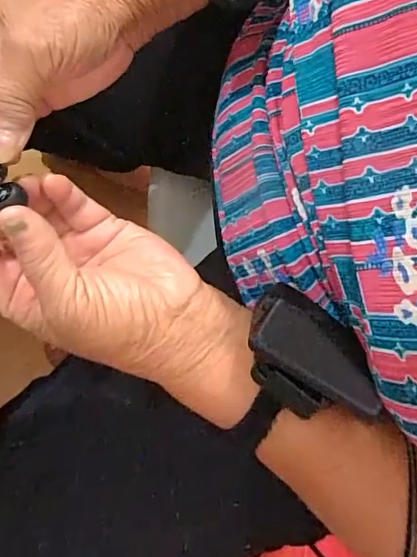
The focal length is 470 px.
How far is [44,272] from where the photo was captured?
23.1cm

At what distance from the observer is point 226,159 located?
0.32 meters

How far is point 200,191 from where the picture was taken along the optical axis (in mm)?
457

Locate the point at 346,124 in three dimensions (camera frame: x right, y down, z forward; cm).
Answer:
(5.9, -6.7, 18.9)

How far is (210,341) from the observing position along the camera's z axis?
263 millimetres

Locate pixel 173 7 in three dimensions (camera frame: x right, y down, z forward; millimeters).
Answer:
(-21, -160, 243)

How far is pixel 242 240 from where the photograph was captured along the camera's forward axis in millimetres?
315

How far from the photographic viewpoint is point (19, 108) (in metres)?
0.21

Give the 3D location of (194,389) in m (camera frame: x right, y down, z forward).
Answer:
(-0.007, 0.049, 0.264)

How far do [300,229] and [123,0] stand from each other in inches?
6.16

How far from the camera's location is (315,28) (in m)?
0.20

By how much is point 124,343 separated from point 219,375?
50mm

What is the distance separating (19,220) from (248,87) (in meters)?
0.16

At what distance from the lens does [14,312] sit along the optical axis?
10.64 inches

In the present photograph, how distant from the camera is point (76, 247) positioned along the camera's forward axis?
0.28 meters
